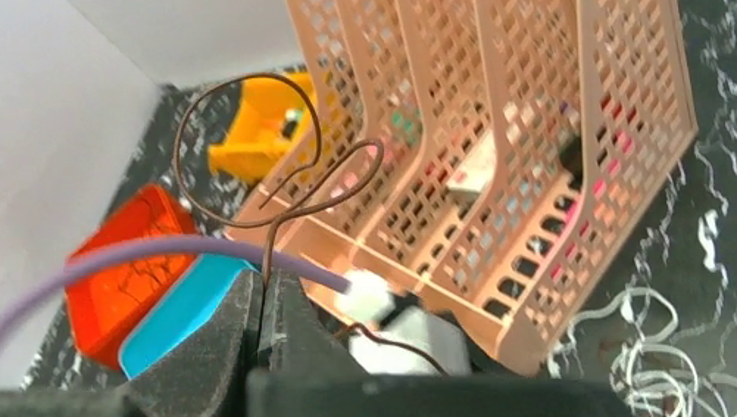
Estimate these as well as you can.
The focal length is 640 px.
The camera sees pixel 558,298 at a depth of 20.6 inches.
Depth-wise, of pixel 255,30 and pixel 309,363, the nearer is pixel 309,363.
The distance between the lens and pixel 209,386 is 3.0 inches.
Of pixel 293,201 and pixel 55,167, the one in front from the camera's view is pixel 293,201.
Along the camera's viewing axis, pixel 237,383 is 3.1 inches out.
